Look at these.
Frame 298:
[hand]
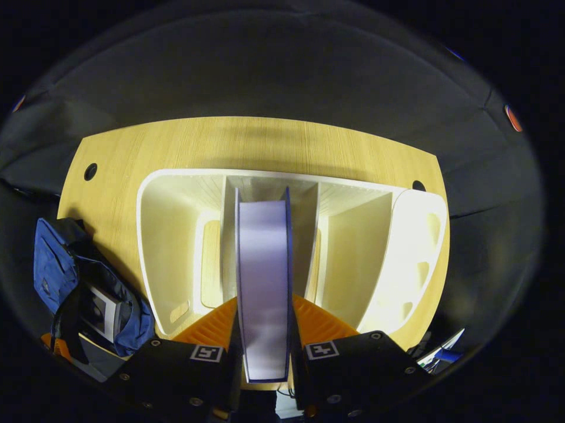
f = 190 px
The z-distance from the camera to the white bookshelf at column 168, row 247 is 203 mm.
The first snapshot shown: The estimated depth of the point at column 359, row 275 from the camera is 214 mm.
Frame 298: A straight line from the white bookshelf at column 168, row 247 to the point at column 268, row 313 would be 168 mm long.
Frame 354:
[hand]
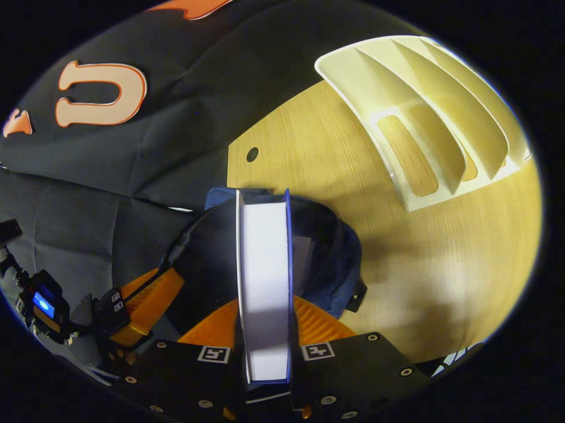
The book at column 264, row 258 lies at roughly 113 mm from the camera.
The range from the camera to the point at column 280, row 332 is 103 mm.
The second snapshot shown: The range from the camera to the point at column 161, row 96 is 305 mm.
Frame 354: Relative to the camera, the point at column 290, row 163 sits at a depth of 452 mm.
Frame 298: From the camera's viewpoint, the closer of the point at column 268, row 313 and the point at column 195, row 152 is the point at column 268, row 313.
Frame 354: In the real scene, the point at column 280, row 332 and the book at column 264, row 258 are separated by 61 mm, point to point.
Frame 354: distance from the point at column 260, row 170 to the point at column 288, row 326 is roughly 488 mm
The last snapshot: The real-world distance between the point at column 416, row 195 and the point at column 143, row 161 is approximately 751 mm.
